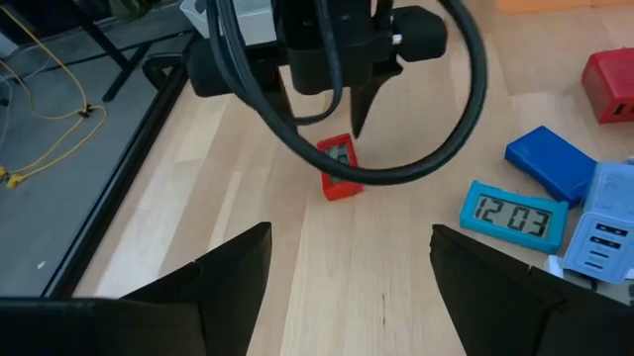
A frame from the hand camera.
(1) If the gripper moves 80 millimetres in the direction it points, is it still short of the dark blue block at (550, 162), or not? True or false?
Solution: true
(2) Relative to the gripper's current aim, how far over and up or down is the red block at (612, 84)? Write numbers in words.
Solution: two hundred fourteen millimetres to the right, forty-two millimetres up
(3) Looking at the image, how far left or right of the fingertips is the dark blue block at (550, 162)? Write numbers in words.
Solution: one hundred fifty-nine millimetres to the right
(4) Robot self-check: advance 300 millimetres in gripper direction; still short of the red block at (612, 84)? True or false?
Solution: false
